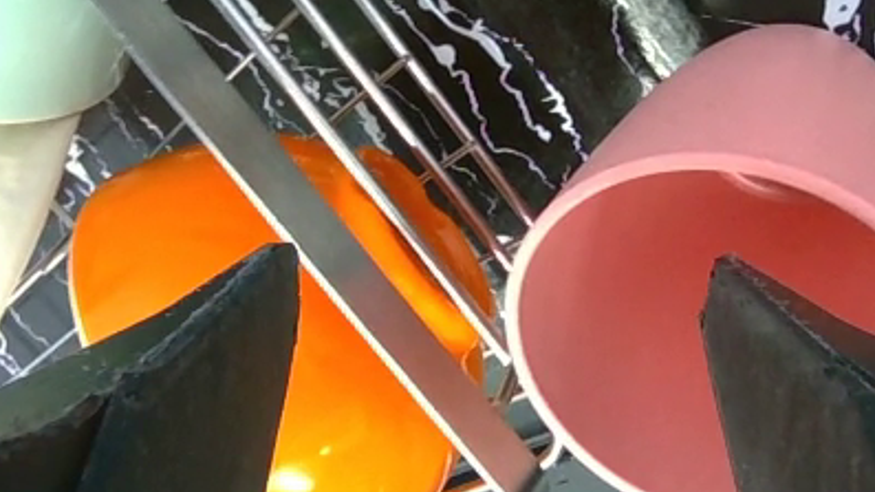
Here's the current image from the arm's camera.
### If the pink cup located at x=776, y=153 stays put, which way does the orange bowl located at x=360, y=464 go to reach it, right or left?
right

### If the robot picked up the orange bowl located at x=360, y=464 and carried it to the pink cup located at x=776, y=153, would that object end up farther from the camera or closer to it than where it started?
closer

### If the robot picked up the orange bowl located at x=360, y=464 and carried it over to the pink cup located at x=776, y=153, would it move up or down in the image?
up

